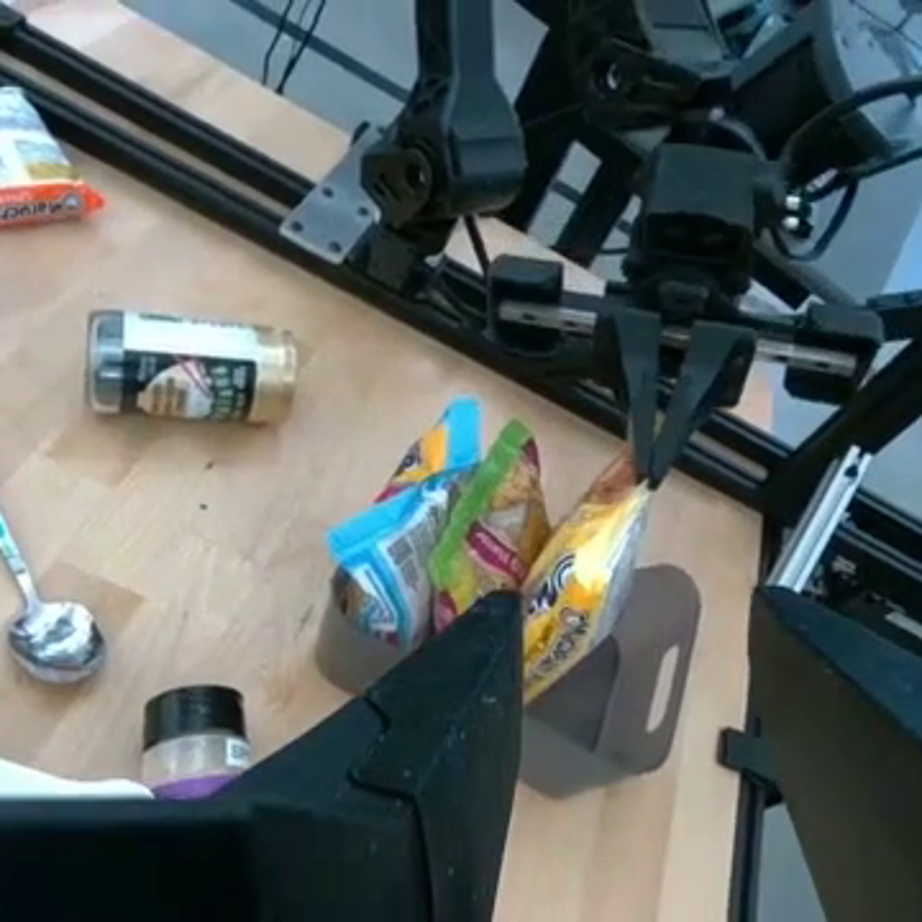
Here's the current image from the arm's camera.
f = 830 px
The gap between the jaw tips and the packet at (580,580) is about 21.8 centimetres.
You point straight at the spice jar at (198,754) after moving 16.7 centimetres left and 18.5 centimetres down.
For alignment with the iridescent spoon at (55,638), the direction of travel is left.
The camera sees the spice jar at (198,754) at a depth of 36.2 centimetres.
Relative to where the jaws point in the wrist view, the iridescent spoon at (55,638) is 15.0 centimetres down.
Looking down the gripper's axis, the fingertips are behind the iridescent spoon at (55,638) by 23.8 centimetres.
